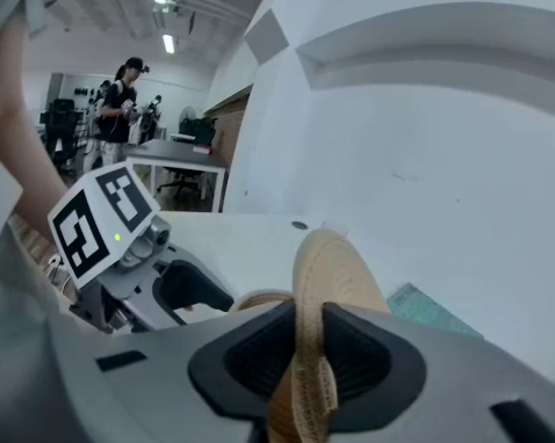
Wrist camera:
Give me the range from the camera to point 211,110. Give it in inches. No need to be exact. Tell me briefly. Approximately 143 in.
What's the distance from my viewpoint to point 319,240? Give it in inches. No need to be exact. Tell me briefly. Around 5 in.
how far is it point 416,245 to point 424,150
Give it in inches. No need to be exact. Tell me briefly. Estimated: 10 in.
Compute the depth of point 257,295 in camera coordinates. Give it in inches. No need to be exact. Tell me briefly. 8 in, roughly.
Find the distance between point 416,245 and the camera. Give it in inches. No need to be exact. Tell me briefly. I'd say 15 in.
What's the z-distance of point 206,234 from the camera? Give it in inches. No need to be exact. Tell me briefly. I'd estimate 18 in.
